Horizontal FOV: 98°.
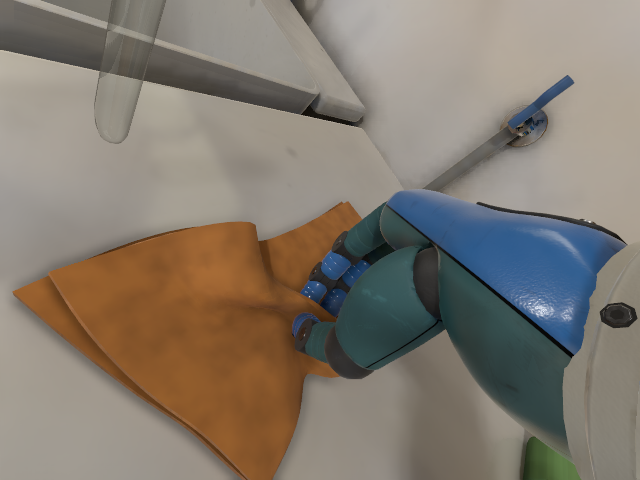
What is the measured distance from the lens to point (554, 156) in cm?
34.1

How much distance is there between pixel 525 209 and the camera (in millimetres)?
369

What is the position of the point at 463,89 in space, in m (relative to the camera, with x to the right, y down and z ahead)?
(0.199, -0.209, 0.388)

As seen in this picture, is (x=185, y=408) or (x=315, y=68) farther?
(x=315, y=68)

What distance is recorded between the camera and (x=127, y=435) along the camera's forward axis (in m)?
0.11

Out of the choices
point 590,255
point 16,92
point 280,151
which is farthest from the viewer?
point 280,151

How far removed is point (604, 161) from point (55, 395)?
1.606ft

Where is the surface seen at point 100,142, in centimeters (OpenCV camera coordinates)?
(-12.6, -5.6, 16.0)

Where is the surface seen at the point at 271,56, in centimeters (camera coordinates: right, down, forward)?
(-7.3, -27.8, 42.3)

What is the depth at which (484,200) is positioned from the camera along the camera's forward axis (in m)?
0.40

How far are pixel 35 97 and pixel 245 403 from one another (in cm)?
19.4

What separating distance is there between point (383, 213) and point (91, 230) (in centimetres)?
13.9

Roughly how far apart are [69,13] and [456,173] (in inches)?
16.06

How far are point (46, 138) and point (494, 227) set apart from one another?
8.03 inches

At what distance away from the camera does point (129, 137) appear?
0.569ft

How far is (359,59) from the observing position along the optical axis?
475 mm

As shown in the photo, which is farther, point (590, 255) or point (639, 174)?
point (639, 174)

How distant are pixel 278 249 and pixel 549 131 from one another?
1.212 ft

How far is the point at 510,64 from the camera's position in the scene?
0.35m

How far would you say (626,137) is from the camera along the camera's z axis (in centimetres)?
30.1

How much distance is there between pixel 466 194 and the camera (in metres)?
0.41

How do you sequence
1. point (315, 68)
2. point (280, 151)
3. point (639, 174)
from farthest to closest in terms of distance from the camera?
point (315, 68) > point (639, 174) > point (280, 151)

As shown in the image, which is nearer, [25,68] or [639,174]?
[25,68]
